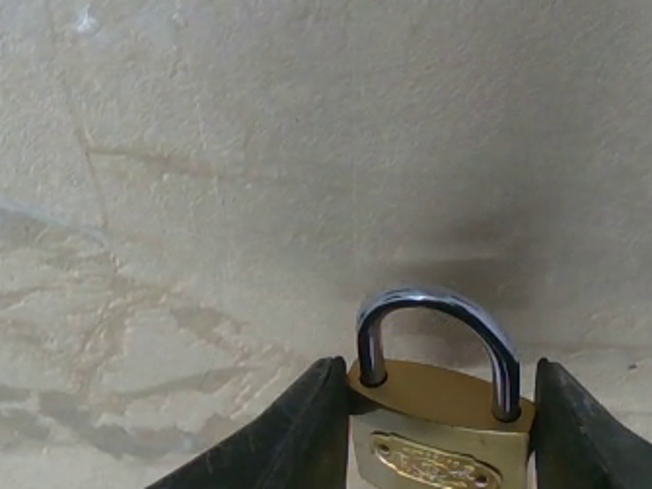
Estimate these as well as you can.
whats closer to the camera point 413,310 or point 600,207
Answer:
point 600,207
Give the depth of point 617,223 relative to the camera. [millimeters] No need to be exact.
Answer:
about 137 mm
How far back from the lens is point 20,302? [millimeters] No need to be exact.
Answer:
about 181 mm
the depth at point 390,341? [millimeters] No need to be exact.
Answer:
about 171 mm
Which has more distance from the camera: point 380,263 or point 417,82?
Answer:
point 380,263
Distance from point 417,82 to point 617,223? [millimeters] No need to be exact.
Answer:
about 47 mm
Between point 390,341 and point 380,263, what's the distance? [millimeters] No need to be exact.
Answer:
about 25 mm
